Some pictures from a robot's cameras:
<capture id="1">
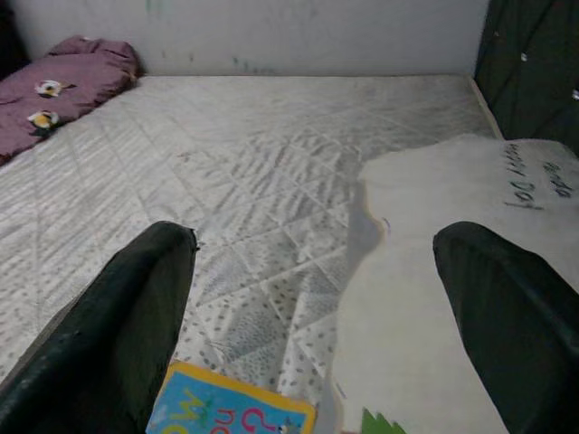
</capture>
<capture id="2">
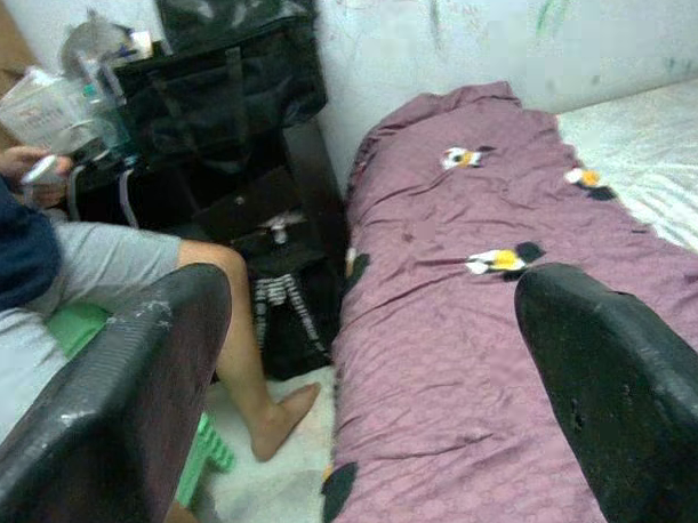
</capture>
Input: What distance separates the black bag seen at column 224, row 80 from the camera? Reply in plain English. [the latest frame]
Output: About 98.6 cm from the camera.
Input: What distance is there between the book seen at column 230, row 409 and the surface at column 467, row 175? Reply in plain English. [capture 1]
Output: approx 37.0 cm
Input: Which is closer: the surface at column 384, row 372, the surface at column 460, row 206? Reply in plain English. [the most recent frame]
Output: The surface at column 384, row 372 is the nearer one.
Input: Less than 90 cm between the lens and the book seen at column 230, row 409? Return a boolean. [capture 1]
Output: True
